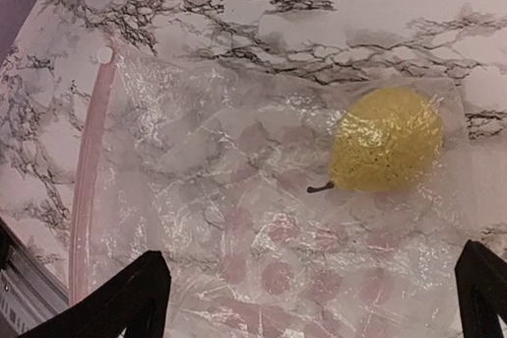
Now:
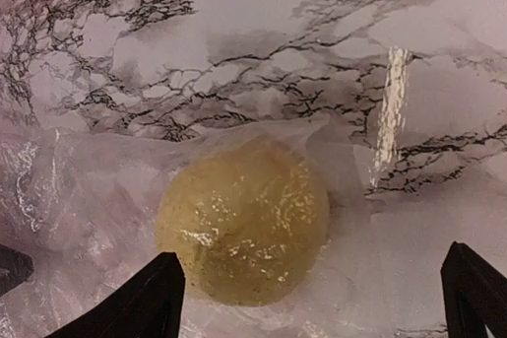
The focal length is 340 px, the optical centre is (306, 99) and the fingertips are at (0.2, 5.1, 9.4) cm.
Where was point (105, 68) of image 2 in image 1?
[250, 33]
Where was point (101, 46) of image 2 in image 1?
[245, 17]
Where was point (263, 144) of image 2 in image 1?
[408, 88]
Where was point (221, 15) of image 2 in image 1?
[356, 16]
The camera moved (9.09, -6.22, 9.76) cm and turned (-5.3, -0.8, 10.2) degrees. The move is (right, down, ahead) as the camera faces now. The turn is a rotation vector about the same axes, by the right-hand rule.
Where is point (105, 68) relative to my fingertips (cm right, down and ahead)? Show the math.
Match in image 1: (250, 33)
Lens distortion: too large to triangulate
Depth by eye ≈ 23.3 cm
Right of the camera ≈ -15.7 cm
Down from the camera ≈ -2.5 cm
From the fingertips = (right, down, depth) − fingertips = (-15.7, -2.5, 23.3) − (0.2, 5.1, 9.4) = (-15.9, -7.6, 13.9) cm
Is that point where the fingertips would close? no
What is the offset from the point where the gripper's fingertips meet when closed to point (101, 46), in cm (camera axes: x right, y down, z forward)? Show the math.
Match in image 1: (245, 17)
Lens distortion: too large to triangulate
Depth by eye ≈ 24.0 cm
Right of the camera ≈ -16.7 cm
Down from the camera ≈ -4.3 cm
From the fingertips = (right, down, depth) − fingertips = (-16.7, -4.3, 24.0) − (0.2, 5.1, 9.4) = (-16.9, -9.4, 14.6) cm
Is that point where the fingertips would close? no
